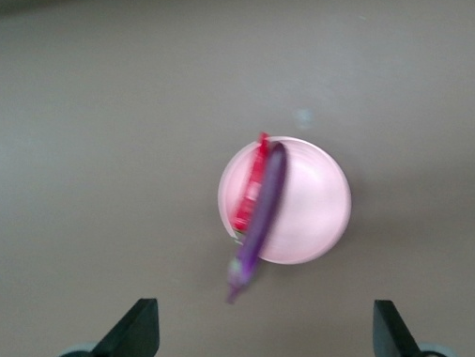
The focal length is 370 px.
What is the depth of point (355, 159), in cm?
56.6
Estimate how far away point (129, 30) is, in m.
0.574
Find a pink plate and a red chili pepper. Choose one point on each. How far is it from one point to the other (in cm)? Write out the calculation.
Pink plate: pixel (313, 217), depth ~ 57.3 cm
Red chili pepper: pixel (242, 215), depth ~ 56.1 cm
Difference across the image ~ 10.9 cm
Depth difference = 57.3 - 56.1 = 1.2 cm
Straight-line distance = sqrt(difference across the image**2 + depth difference**2) = sqrt(10.9**2 + 1.2**2) = 11.0 cm
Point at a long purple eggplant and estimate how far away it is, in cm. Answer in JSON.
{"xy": [242, 267], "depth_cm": 53.1}
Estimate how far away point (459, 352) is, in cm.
58.4
